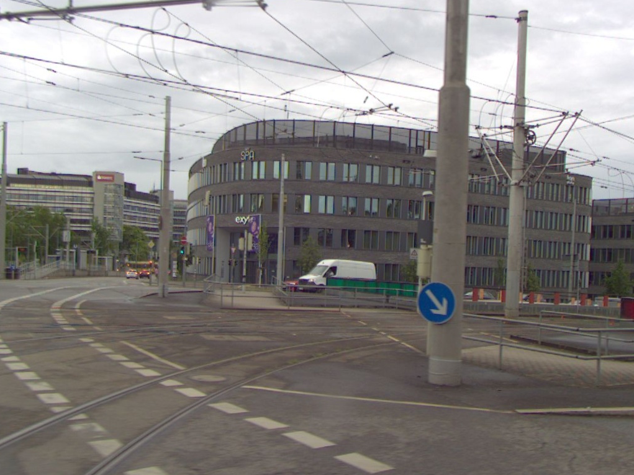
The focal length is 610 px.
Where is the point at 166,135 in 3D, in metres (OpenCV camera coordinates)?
(-6.55, -4.26, 26.51)

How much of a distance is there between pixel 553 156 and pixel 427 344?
14381 millimetres

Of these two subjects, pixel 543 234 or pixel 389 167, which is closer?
pixel 389 167

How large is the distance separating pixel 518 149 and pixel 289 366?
19.4m

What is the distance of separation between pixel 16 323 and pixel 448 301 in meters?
6.97

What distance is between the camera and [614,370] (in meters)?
11.1

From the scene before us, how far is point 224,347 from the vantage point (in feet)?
30.9

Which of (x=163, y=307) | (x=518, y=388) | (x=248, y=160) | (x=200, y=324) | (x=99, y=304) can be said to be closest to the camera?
(x=518, y=388)

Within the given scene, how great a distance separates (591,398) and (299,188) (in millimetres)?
63385

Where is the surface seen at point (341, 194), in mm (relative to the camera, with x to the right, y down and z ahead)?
(2745, -4717, 70627)

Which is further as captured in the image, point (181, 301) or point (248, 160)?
point (248, 160)

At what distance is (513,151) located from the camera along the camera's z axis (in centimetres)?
2496

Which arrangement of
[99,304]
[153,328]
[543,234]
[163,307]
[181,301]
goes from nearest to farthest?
1. [153,328]
2. [99,304]
3. [163,307]
4. [181,301]
5. [543,234]

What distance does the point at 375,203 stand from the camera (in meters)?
71.8

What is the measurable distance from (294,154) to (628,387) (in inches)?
2481

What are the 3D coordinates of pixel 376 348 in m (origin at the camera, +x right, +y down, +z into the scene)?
(1.09, 1.99, 11.35)

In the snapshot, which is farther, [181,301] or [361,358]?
[181,301]

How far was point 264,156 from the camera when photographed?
7063 centimetres

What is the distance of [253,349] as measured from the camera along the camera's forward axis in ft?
31.3

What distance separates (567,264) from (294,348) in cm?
6467

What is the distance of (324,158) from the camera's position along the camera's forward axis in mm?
70428

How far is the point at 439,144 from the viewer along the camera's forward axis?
12756 millimetres

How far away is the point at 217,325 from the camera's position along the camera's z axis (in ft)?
44.1
